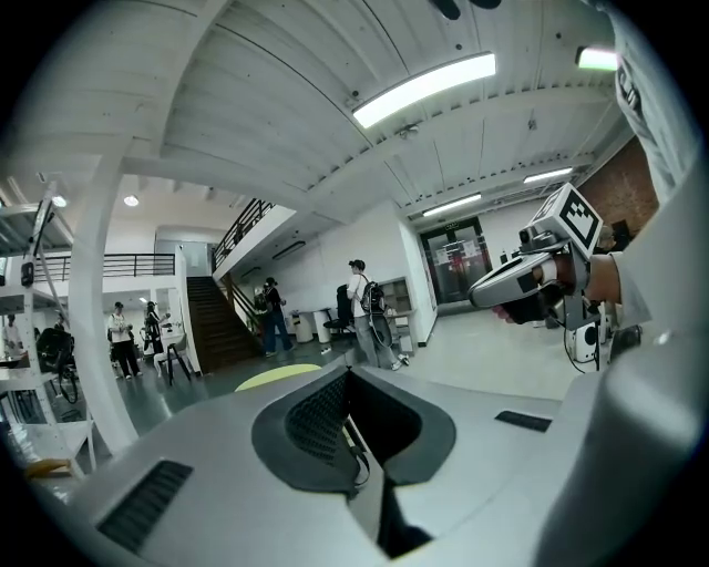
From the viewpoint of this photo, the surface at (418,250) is 4181 millimeters away.
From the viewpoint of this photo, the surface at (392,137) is 1670 millimeters away.
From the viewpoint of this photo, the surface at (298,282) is 4612 millimeters away.
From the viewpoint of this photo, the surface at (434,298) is 5113 millimeters away.
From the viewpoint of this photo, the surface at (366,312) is 2250 millimeters away.
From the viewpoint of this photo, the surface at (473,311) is 4243 millimeters away.
